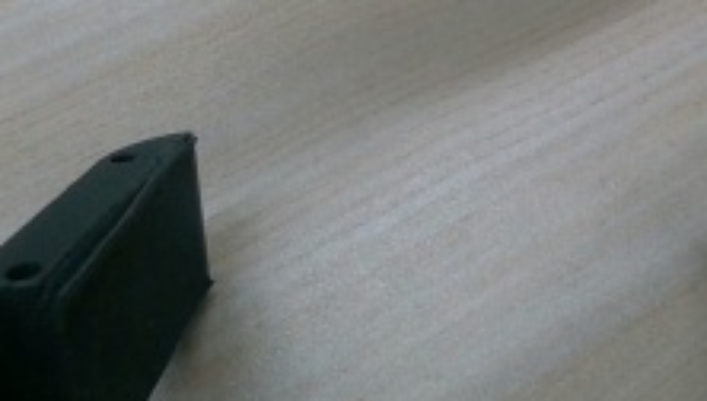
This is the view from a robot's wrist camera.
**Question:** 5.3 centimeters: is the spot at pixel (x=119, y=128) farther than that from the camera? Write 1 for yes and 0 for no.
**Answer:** 1

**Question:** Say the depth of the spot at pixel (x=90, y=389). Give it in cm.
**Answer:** 6.6

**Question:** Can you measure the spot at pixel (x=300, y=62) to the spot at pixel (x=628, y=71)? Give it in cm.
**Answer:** 5.8

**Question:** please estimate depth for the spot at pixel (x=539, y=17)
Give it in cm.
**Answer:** 12.3

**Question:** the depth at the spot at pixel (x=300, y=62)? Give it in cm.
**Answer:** 12.2

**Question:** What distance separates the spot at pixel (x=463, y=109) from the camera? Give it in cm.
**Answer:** 11.7

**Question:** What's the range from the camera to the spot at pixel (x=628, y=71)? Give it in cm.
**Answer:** 11.7

